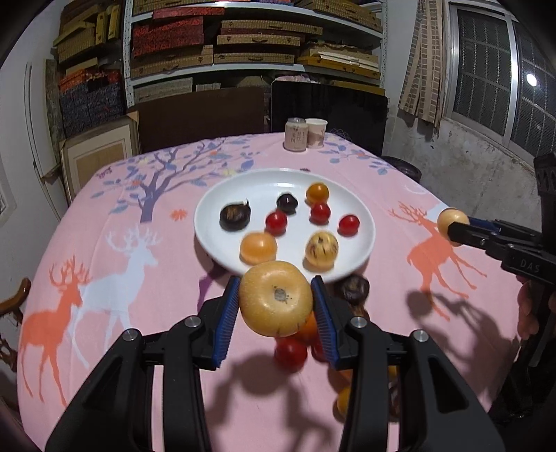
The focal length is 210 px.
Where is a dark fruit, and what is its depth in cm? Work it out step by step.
Position in the image: (234, 217)
Opposite edges: (219, 220), (250, 214)
Apparent size = sqrt((250 - 219)^2 + (220 - 214)^2) = 32 px
Real size: about 4.4 cm
Distance = focal length * real size / apparent size = 210 * 4.4 / 32 = 28.9 cm
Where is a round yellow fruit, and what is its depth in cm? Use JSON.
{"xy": [275, 292], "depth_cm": 10.5}
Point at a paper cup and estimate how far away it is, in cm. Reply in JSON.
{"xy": [317, 126], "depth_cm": 56.2}
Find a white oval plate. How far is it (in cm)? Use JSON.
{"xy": [261, 187], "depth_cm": 38.2}
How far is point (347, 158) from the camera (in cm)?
55.7
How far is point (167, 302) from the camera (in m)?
0.212
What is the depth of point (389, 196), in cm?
40.9
